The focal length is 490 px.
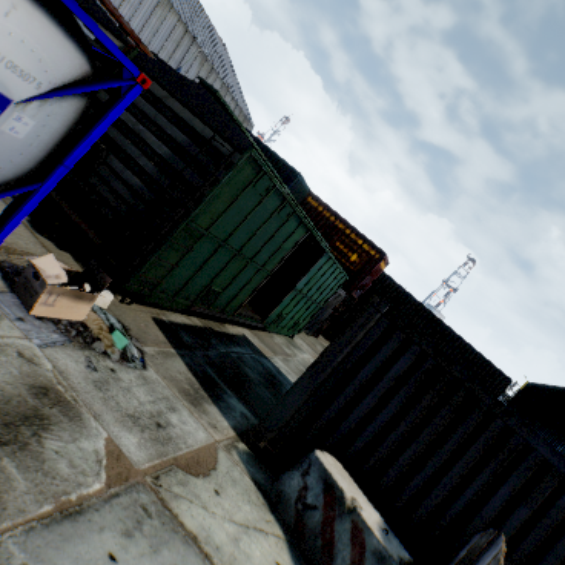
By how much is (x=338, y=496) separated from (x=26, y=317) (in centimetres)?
427

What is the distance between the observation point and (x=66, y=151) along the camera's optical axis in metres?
6.22

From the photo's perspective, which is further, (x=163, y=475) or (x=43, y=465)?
(x=163, y=475)

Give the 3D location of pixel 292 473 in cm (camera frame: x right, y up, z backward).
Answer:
(15, -249, -662)

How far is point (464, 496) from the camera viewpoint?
6709mm

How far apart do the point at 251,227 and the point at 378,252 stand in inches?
648

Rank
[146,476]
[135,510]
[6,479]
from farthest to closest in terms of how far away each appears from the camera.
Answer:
[146,476] → [135,510] → [6,479]

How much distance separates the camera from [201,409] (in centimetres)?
745

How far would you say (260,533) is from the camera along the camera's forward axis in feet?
18.8

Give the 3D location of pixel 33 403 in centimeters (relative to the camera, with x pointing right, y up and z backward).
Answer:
(-226, -108, -466)

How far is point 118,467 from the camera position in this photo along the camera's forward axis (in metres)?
4.82

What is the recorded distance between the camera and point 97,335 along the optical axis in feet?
22.5

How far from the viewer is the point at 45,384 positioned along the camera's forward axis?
16.5 ft

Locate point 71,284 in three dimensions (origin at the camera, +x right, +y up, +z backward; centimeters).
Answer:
(-279, 0, -670)

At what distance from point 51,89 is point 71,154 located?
0.92m

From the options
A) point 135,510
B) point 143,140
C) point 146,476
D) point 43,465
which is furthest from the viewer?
point 143,140

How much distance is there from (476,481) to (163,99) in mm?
7952

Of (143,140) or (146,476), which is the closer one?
(146,476)

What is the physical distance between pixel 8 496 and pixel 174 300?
6.47 metres

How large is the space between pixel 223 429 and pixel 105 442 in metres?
2.66

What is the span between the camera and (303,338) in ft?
77.7

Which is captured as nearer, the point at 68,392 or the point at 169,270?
the point at 68,392

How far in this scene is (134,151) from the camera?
8.76m
